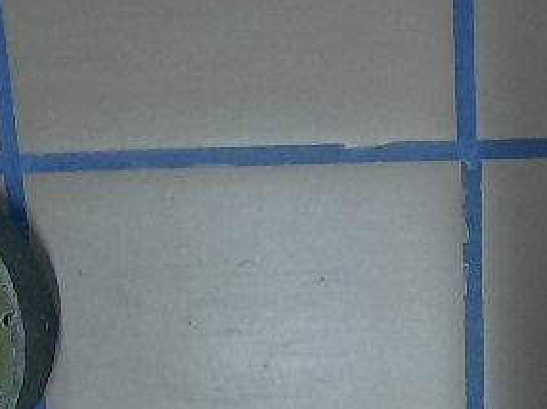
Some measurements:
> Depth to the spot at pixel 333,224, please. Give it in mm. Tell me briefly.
The camera sees the spot at pixel 333,224 at a depth of 461mm.
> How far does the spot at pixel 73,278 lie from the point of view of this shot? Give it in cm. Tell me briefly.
Measured from the camera, the spot at pixel 73,278 is 49.4cm away.
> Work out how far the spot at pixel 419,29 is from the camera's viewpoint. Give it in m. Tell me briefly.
The camera sees the spot at pixel 419,29 at a depth of 0.443m.
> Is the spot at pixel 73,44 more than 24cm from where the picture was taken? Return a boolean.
true
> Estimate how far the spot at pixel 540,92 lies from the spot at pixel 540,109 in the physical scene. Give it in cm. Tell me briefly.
The distance from the spot at pixel 540,109 to the spot at pixel 540,92 is 0.8cm.
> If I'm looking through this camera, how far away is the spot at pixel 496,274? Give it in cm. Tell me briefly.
The range from the camera to the spot at pixel 496,274 is 44.4cm.
